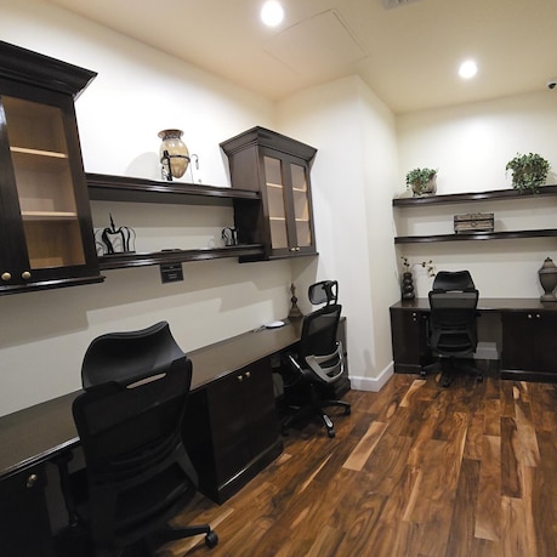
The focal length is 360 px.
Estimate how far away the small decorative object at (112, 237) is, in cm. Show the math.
Edges: (109, 213), (109, 255)
Physical size ≈ 26.7 cm
Size in the image = 255 - 213 = 42 px
Distance = focal length · physical size / size in the image = 360 · 26.7 / 42 = 228.9 cm
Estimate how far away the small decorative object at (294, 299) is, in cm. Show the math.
Edges: (294, 283), (291, 320)
Physical size ≈ 39.2 cm
Size in the image = √((294 - 291)² + (320 - 283)²) = 37 px
Distance = focal length · physical size / size in the image = 360 · 39.2 / 37 = 381.4 cm
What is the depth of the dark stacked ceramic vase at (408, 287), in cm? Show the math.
Edges: (406, 270), (408, 300)
Physical size ≈ 39.5 cm
Size in the image = √((408 - 406)² + (300 - 270)²) = 30 px
Distance = focal length · physical size / size in the image = 360 · 39.5 / 30 = 474.0 cm
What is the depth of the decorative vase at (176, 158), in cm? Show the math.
Edges: (168, 128), (178, 179)
Physical size ≈ 36.2 cm
Size in the image = √((178 - 168)² + (179 - 128)²) = 52 px
Distance = focal length · physical size / size in the image = 360 · 36.2 / 52 = 250.6 cm
